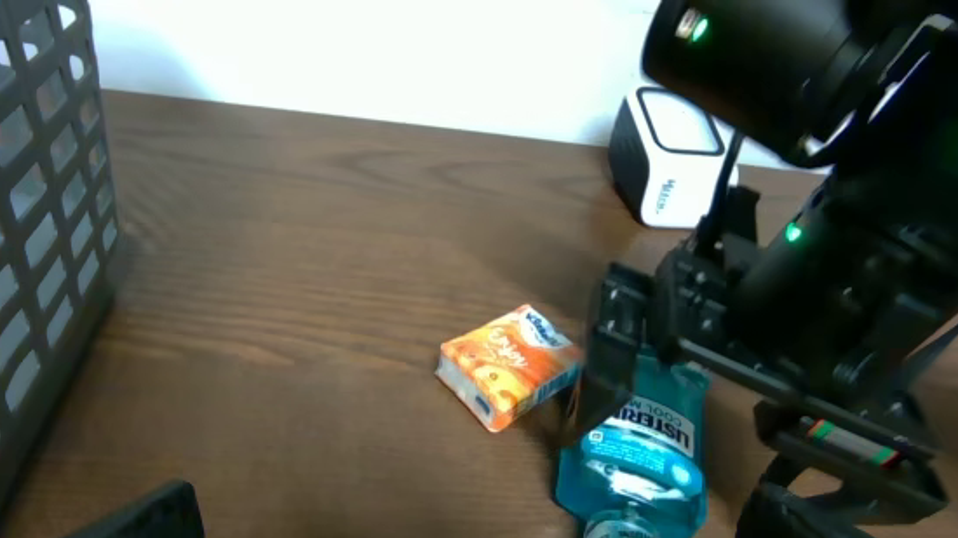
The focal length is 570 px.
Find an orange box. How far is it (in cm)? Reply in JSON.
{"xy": [509, 363], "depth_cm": 31.4}
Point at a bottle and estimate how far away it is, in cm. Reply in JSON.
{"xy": [629, 488], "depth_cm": 25.7}
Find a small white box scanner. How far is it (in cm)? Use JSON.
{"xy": [664, 147], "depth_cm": 47.9}
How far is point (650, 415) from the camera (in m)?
0.291
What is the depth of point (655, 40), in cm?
17.8
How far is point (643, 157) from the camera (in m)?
0.484
